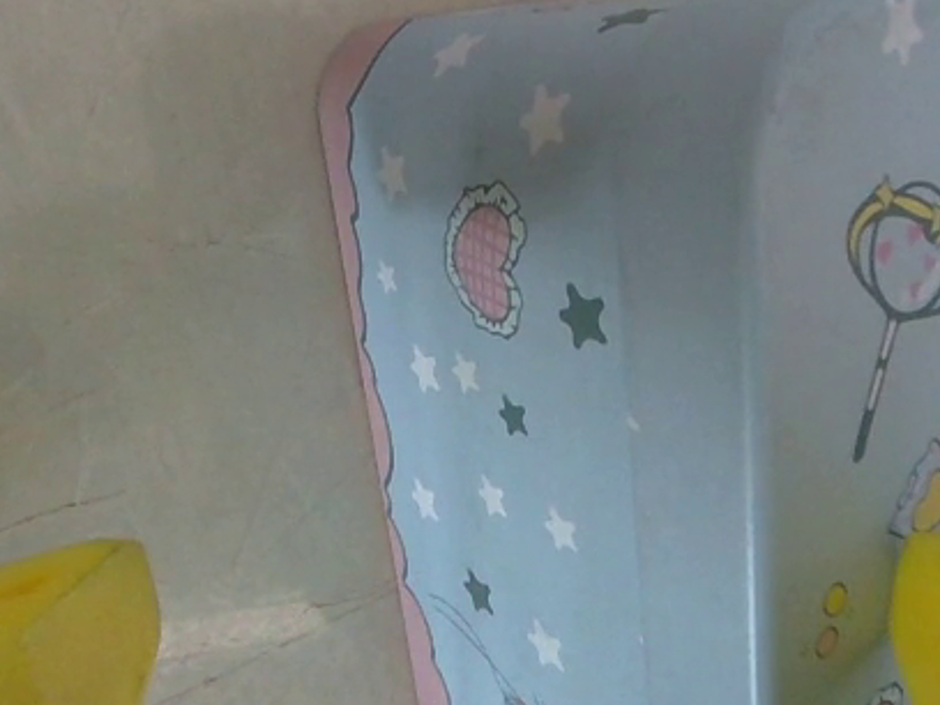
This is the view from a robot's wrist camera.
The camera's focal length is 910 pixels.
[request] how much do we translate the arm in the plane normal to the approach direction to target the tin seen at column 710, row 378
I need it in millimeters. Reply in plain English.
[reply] For a straight-on approach to the tin seen at column 710, row 378, shift the end effector 15 mm to the right and 32 mm up.
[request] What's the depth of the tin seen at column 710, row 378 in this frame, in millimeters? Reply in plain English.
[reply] From the lens, the tin seen at column 710, row 378 is about 71 mm away.
